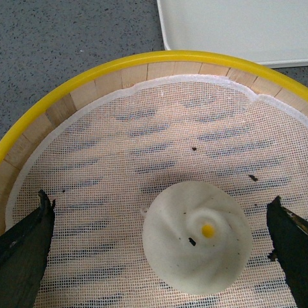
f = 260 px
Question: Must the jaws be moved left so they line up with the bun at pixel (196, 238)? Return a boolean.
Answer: false

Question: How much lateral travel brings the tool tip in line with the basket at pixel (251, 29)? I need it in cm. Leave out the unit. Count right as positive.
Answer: +10.7

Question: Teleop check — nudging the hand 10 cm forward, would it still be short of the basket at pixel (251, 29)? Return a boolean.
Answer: true

